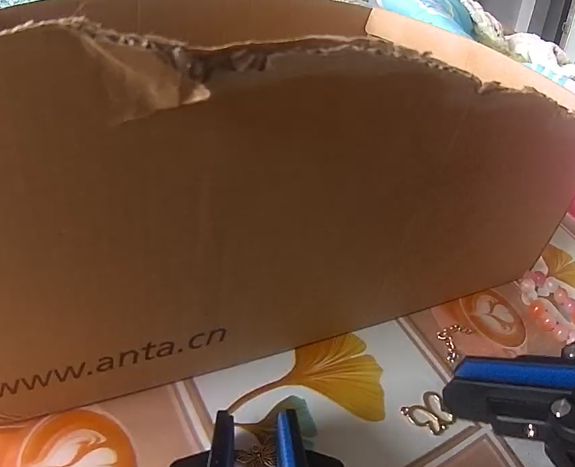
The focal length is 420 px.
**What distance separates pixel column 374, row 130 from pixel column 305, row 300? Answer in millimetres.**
59 millimetres

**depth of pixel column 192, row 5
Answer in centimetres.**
24.8 centimetres

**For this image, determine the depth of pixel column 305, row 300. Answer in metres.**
0.132 metres

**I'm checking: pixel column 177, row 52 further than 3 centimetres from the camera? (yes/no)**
yes

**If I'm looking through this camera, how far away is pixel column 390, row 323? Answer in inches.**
6.7 inches

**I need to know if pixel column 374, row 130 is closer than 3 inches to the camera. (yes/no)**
no

